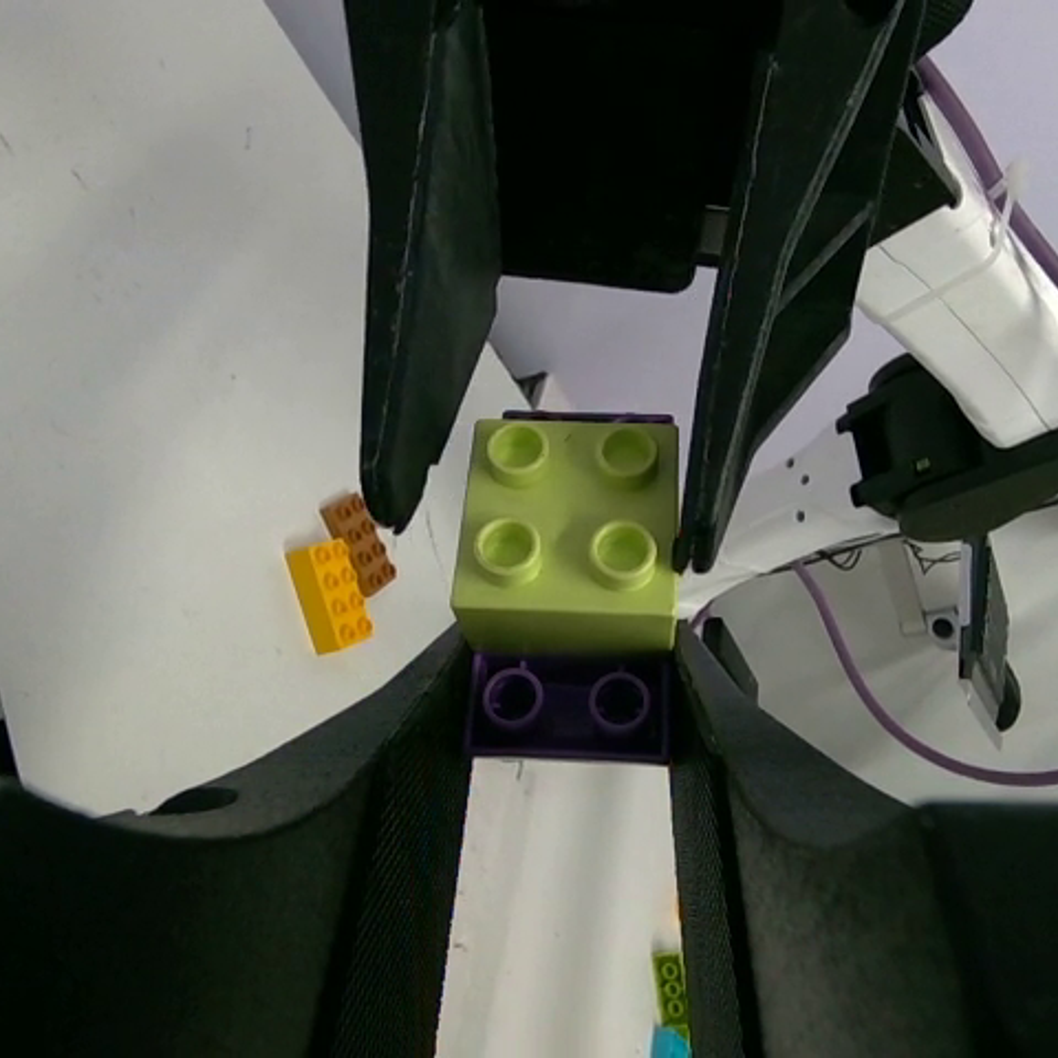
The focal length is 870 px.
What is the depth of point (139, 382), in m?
0.443
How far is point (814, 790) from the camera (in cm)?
7.9
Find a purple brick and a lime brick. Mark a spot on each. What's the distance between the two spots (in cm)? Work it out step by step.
Purple brick: pixel (565, 702), depth ≈ 12.9 cm
Lime brick: pixel (567, 530), depth ≈ 11.9 cm
Gap across the image ≈ 2.6 cm
Depth gap = 12.9 - 11.9 = 1.0 cm
Distance = sqrt(gap across the image^2 + depth gap^2) = sqrt(2.6^2 + 1.0^2) = 2.8 cm
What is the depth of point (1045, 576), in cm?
115.2
